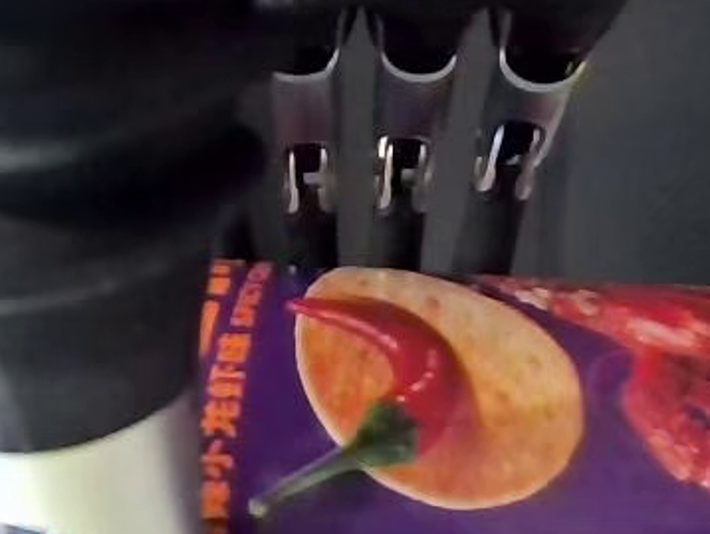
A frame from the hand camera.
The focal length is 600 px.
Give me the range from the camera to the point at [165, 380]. Maybe 6.1 centimeters.
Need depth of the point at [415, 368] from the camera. Looks like 9.4 centimeters.
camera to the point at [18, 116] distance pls Maybe 4.3 centimeters.
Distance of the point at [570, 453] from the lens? 9.0 centimeters or so.
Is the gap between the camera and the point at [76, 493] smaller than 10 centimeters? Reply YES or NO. YES
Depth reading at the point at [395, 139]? The camera is 13.5 centimeters from the point at [395, 139].
